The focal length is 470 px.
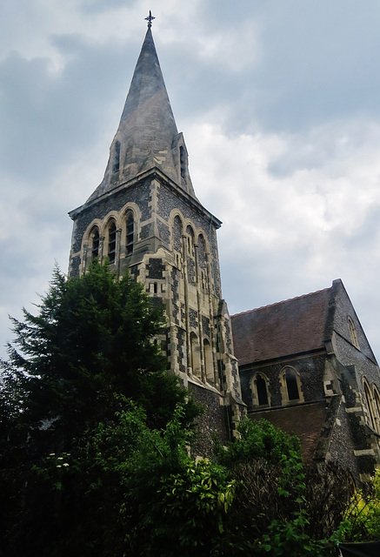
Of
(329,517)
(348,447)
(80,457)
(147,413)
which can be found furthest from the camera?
(348,447)

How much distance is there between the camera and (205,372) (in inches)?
733

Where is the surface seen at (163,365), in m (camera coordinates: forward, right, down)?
(12.89, -0.73, 2.37)

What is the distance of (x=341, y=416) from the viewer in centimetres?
1767

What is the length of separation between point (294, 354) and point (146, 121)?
14.0 m

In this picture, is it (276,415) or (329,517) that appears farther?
(276,415)

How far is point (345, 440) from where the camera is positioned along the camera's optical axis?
56.6 ft

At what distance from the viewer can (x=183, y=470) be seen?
798 cm

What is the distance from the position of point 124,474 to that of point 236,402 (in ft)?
31.2

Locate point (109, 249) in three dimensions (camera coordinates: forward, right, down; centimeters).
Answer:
(2075, -354, -127)

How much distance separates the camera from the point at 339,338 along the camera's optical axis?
21.4 meters

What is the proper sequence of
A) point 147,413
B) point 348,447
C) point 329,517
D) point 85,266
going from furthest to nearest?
point 85,266
point 348,447
point 147,413
point 329,517

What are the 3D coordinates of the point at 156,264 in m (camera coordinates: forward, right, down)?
(17.73, -1.27, -0.54)

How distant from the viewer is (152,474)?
8.00m

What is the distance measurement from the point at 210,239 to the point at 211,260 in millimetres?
1188

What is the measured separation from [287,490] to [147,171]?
15.4 meters

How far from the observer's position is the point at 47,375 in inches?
479

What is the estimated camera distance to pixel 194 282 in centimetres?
2039

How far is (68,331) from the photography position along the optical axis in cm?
1256

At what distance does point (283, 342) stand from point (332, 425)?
232 inches

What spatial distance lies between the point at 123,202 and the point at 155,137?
4.95 meters

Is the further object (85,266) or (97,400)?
(85,266)

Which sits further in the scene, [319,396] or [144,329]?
[319,396]
